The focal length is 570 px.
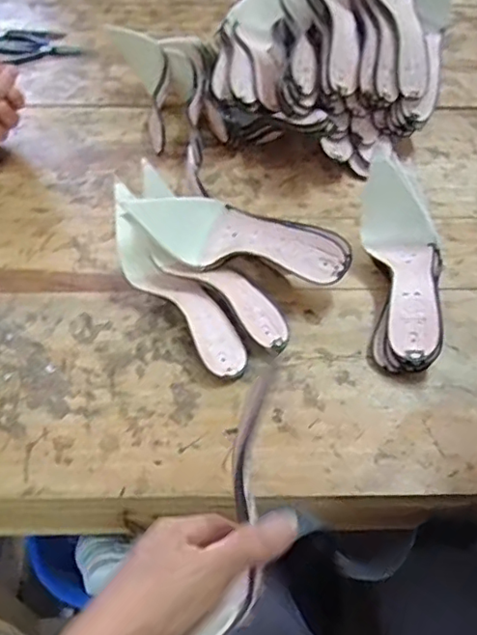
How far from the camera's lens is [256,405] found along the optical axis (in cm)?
36.6

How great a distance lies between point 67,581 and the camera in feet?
3.012

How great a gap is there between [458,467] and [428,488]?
3.7 centimetres

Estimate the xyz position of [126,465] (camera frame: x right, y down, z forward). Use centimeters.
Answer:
(-9.7, 12.9, 49.6)

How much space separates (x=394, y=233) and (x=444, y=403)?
0.194 meters

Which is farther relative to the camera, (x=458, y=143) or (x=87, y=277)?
(x=458, y=143)

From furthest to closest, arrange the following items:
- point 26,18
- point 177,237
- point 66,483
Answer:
point 26,18 → point 177,237 → point 66,483

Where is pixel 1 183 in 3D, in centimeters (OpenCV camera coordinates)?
(-29.9, -16.8, 74.2)

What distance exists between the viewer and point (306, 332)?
58.7 centimetres

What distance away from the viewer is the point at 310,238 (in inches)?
22.97

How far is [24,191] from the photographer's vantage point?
728 millimetres

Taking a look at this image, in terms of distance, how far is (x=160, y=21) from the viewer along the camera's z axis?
3.389 ft

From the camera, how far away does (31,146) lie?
2.597 feet

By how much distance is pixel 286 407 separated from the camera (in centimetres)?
53.2

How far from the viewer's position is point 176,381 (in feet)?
1.810

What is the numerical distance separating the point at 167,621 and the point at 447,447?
307 millimetres

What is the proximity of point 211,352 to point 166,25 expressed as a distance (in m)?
0.717

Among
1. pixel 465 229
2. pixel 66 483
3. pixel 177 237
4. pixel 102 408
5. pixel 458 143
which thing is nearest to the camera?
pixel 66 483

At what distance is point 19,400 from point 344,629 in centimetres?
42.5

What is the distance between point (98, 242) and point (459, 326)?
410mm

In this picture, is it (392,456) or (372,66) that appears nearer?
(392,456)

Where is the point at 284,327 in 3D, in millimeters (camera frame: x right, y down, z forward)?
(47, 11, 584)
